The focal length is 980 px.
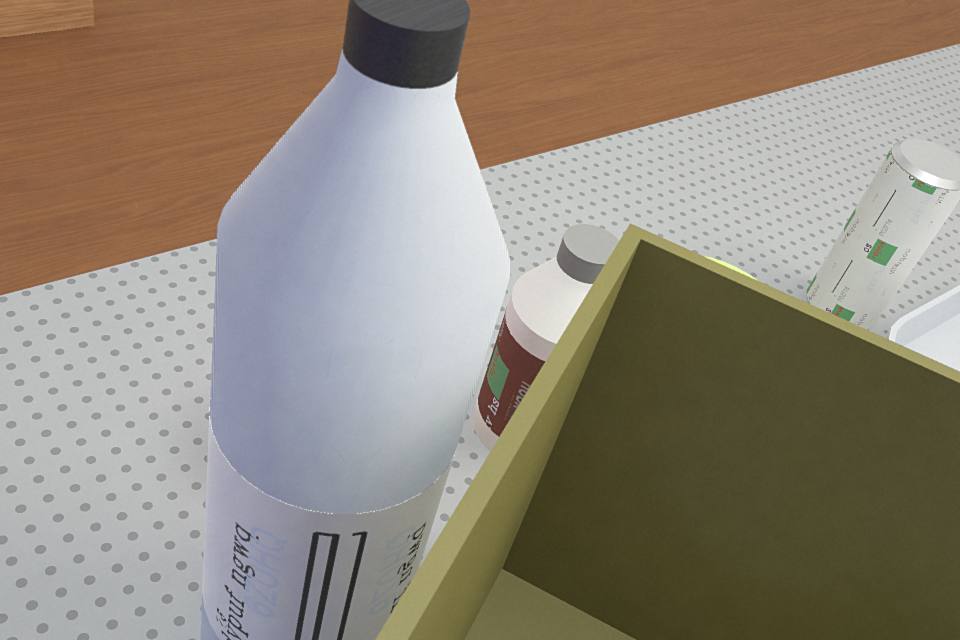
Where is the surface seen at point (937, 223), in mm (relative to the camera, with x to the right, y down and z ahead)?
(295, -62, 633)

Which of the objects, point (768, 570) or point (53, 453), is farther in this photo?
point (53, 453)

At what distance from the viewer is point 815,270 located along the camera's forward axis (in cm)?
74.7

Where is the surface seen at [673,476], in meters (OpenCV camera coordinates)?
(0.080, 0.065, 0.408)

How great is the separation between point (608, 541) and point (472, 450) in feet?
0.40

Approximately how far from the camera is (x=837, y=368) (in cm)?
34.5

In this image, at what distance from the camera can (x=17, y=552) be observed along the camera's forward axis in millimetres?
448

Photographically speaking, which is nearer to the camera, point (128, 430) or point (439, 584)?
point (439, 584)

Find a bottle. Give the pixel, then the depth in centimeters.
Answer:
[347, 338], 26.3 centimeters

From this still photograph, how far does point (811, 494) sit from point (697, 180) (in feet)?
1.51

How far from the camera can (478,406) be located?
55.3 centimetres

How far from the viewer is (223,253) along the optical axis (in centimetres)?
27.6

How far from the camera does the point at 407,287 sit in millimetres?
262

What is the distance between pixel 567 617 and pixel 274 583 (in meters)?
0.18

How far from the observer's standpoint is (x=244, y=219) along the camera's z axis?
0.27m

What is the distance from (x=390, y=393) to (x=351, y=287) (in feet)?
0.12

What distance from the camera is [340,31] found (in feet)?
7.63

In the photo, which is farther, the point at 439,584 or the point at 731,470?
the point at 731,470
